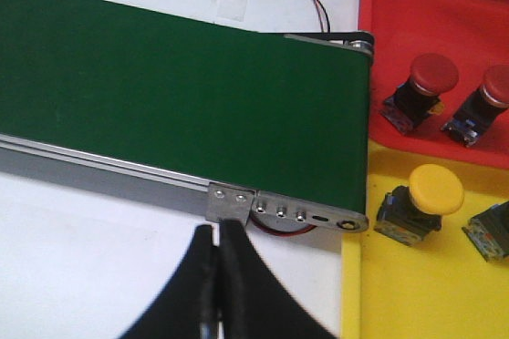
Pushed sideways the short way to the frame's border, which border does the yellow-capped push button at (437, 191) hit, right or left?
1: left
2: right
2
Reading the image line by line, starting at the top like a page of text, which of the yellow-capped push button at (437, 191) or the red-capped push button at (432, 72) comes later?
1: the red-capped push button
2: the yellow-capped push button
2
